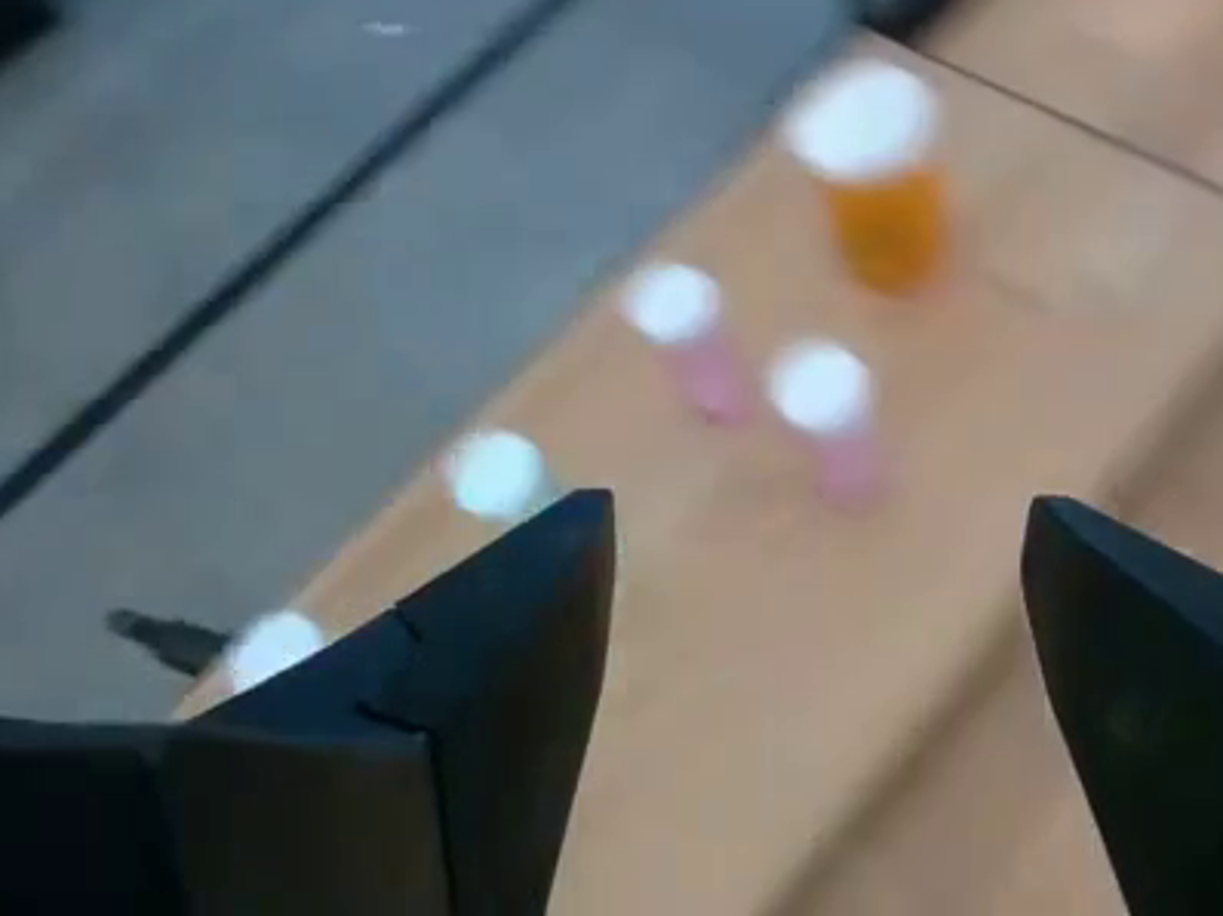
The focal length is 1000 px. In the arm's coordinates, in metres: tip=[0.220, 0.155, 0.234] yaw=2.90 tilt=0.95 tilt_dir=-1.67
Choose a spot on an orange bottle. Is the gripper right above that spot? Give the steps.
Orange bottle: pixel (865, 115)
Spot straight below the gripper: (920, 859)
Gap right in the picture ≈ 0.008 m (as if seen from straight overhead; perspective puts the point's pixel left of the landing spot)
Gap up in the picture ≈ 0.198 m
Picture right, in the arm's axes = (cos(yaw), sin(yaw)) = (cos(2.90), sin(2.90)) = (-0.971, 0.239)
Picture up, in the arm's axes = (-sin(yaw), cos(yaw)) = (-0.239, -0.971)
Move = gap right × picture right + gap up × picture up = 0.008 × (-0.971, 0.239) + 0.198 × (-0.239, -0.971) = (-0.055, -0.190) m
New position = tip + move = (0.220, 0.155) + (-0.055, -0.190) = (0.165, -0.035) m
Distance to move = √((-0.055)² + (-0.190)²) = 0.198 m
Lined up (within 0.02 m)? 0.198 ≥ 0.02, so no
